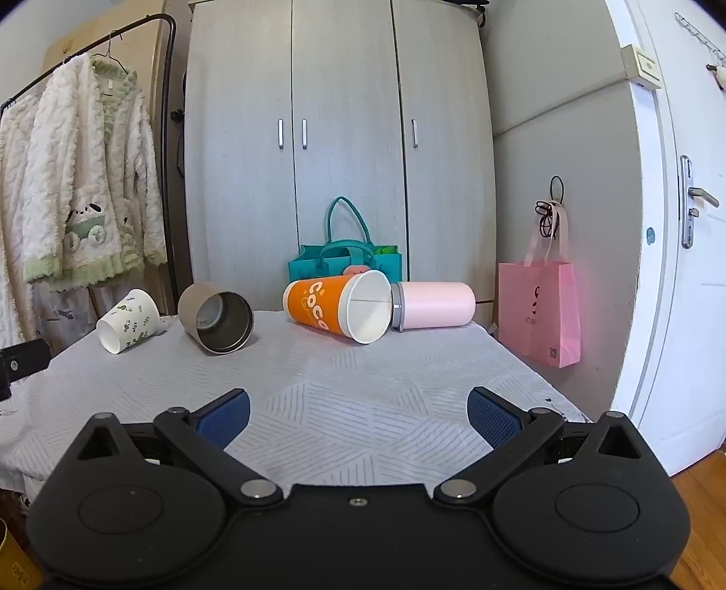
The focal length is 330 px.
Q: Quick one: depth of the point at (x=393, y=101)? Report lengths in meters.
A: about 0.94 m
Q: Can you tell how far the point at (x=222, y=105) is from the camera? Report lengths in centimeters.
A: about 84 cm
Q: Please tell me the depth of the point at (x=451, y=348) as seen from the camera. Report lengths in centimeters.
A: about 38 cm
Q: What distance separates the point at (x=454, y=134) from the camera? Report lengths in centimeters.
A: about 101 cm
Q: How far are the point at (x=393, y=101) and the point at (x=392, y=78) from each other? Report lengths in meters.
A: about 0.09 m
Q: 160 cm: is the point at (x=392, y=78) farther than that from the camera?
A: no
